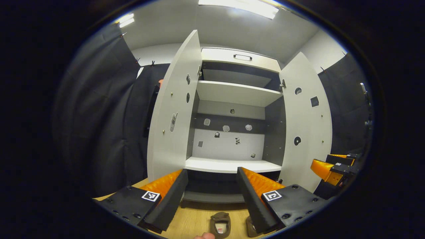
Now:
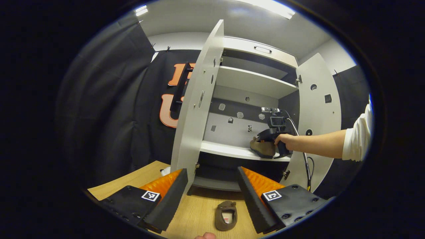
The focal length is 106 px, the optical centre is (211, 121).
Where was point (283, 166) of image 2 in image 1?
[275, 176]
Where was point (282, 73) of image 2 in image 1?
[265, 79]
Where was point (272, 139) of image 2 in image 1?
moved
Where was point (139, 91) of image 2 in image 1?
[127, 108]
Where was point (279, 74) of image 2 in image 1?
[262, 81]
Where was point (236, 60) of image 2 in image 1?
[216, 72]
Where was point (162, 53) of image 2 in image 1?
[147, 68]
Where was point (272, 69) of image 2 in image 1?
[254, 77]
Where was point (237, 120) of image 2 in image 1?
[224, 134]
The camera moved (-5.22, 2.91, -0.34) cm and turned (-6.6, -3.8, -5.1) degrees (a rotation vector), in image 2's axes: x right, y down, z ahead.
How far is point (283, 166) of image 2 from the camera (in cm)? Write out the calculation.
In image 1: (275, 176)
Lens distortion: too large to triangulate
Depth by eye: about 43.6 cm
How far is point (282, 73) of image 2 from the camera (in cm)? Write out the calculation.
In image 1: (265, 79)
Lens distortion: too large to triangulate
Depth by eye: about 52.8 cm
